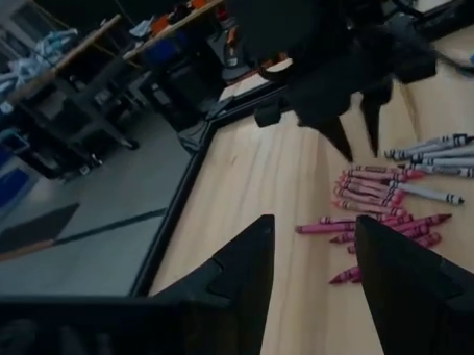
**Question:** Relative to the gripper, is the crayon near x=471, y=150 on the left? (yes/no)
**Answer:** No

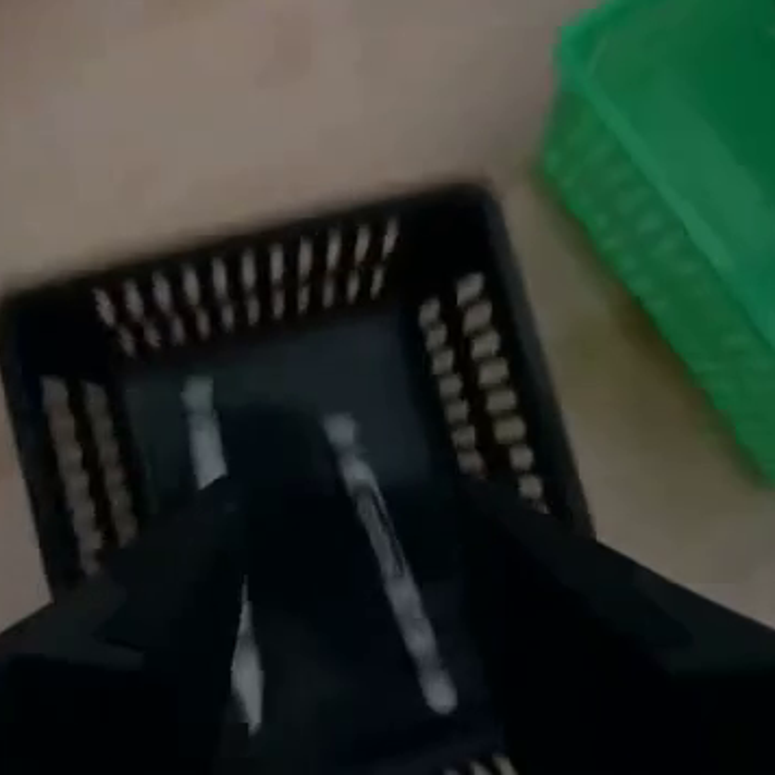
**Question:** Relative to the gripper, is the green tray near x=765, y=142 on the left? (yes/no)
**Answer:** No

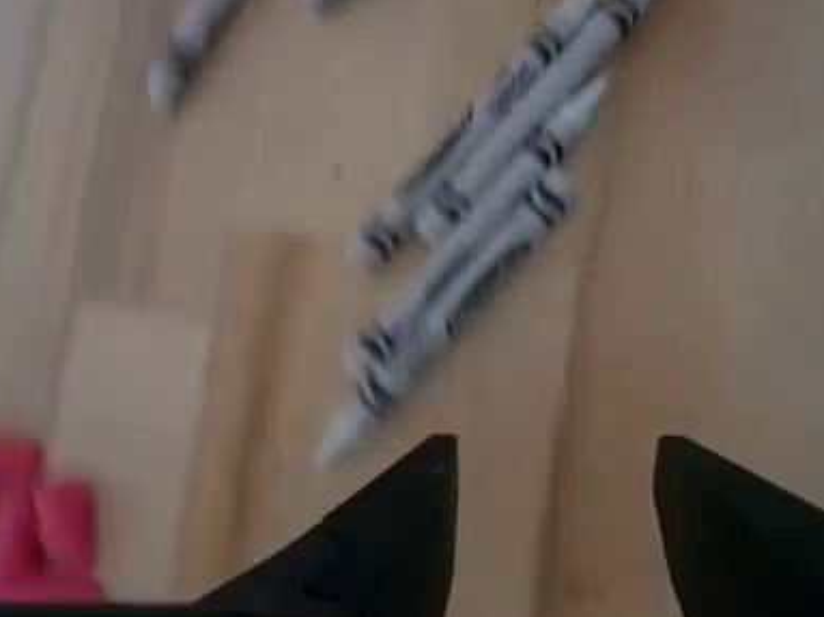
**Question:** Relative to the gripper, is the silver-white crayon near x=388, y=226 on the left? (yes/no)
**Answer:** Yes

